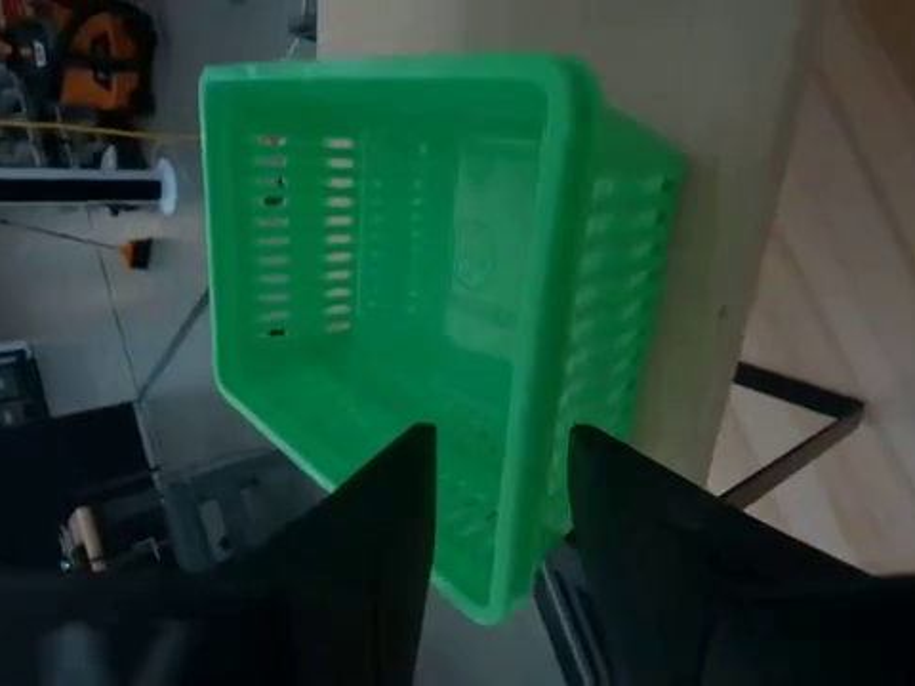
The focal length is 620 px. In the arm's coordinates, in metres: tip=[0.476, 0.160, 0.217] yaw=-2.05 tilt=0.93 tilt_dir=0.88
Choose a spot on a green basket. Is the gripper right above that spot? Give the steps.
Green basket: pixel (414, 326)
Spot straight below the gripper: (527, 451)
Error right in the picture ≈ -0.112 m
Error up in the picture ≈ 0.006 m
Picture right, in the arm's axes = (cos(yaw), sin(yaw)) = (cos(-2.05), sin(-2.05)) = (-0.461, -0.887)
Picture up, in the arm's axes = (-sin(yaw), cos(yaw)) = (0.887, -0.461)
Move = error right × picture right + error up × picture up = -0.112 × (-0.461, -0.887) + 0.006 × (0.887, -0.461) = (0.057, 0.097) m
Target = tip + move = (0.476, 0.160) + (0.057, 0.097) = (0.533, 0.257) m
Length of the move = √(0.057² + 0.097²) = 0.113 m
Lined up (within 0.02 m)? 0.113 ≥ 0.02, so no
